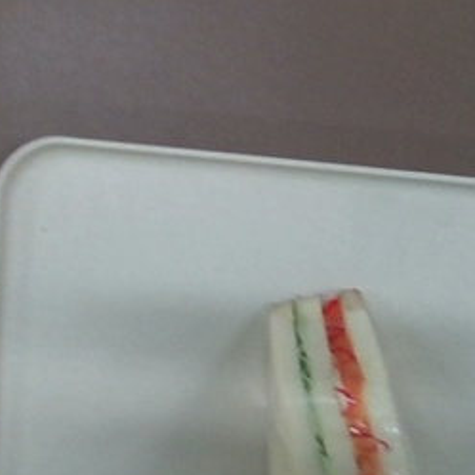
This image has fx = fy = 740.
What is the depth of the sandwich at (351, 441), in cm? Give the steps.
Real size ≈ 6.6 cm
Edge pixels: (267, 448), (404, 438)
Apparent size = √((404 − 267)² + (448 − 438)²) = 137 px
Distance from the camera = focal length × real size / apparent size = 740 × 6.6 / 137 = 35.6 cm
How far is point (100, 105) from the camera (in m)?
0.37
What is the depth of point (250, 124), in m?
0.37
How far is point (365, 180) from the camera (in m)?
0.37
